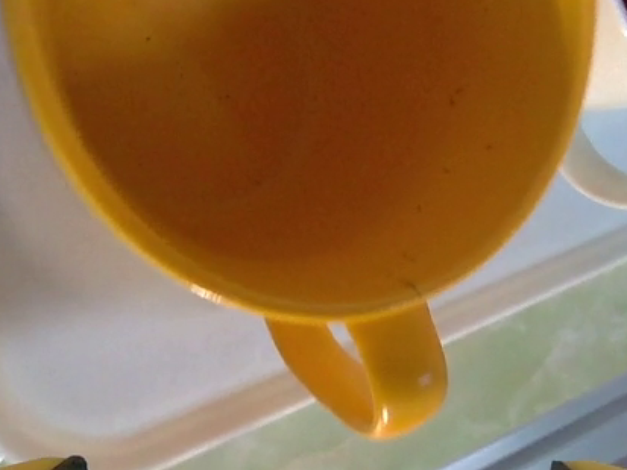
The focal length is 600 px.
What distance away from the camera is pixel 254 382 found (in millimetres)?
178

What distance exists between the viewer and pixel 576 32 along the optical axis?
9.1cm

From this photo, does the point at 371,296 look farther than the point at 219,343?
No

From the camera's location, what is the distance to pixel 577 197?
0.221m

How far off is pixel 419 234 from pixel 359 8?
2.47 inches

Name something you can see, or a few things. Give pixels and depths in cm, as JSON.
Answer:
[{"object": "yellow cup", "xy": [308, 100], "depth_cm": 16.3}, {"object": "tray", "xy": [81, 358], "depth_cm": 15.7}]

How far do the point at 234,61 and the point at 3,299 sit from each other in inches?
3.37

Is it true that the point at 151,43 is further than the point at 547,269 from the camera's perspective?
No

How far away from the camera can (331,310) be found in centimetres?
7.8

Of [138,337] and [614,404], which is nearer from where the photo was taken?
[138,337]

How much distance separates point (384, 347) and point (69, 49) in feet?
0.350

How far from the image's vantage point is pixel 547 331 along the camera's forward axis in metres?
0.228

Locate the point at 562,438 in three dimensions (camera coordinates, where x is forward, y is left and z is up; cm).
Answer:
(24.0, -10.2, -8.4)

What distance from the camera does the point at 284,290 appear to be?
8.1cm

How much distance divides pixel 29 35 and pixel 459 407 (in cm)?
19.3

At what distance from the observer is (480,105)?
0.348 ft

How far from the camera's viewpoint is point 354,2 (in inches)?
5.38

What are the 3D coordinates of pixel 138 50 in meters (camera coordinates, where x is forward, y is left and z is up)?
(0.152, 0.044, 0.046)
